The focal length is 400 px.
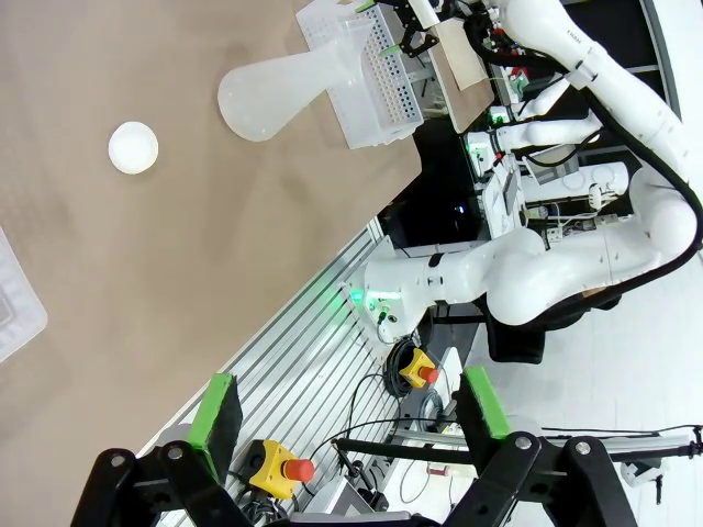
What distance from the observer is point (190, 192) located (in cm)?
40.7

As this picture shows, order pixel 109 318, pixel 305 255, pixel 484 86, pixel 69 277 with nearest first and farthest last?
1. pixel 69 277
2. pixel 109 318
3. pixel 305 255
4. pixel 484 86

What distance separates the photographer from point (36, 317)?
0.664 feet

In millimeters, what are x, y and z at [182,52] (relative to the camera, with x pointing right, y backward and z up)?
(-200, -399, 261)

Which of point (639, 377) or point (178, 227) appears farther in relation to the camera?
point (639, 377)

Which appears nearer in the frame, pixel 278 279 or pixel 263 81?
pixel 263 81

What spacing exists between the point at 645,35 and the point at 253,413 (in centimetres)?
501.3

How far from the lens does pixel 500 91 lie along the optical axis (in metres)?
3.385

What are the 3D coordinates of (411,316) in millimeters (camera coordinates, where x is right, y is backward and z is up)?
(138, -889, -106)

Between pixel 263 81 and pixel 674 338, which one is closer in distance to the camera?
pixel 263 81

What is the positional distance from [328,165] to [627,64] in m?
4.698

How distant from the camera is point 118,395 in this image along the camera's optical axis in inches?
12.29

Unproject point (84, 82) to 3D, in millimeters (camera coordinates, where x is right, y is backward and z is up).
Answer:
(-261, -297, 183)

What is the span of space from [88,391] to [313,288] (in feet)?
1.706

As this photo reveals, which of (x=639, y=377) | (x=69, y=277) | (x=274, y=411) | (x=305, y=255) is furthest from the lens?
(x=639, y=377)

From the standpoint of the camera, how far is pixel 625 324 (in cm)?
296.7

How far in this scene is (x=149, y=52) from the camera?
1.184ft

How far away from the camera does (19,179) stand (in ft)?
0.816

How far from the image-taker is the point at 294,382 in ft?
2.319

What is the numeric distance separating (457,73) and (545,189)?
1599 mm

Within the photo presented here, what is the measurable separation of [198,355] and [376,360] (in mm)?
594

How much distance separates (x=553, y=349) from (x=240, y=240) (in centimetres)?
342.3

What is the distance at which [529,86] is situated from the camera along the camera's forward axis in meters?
3.969
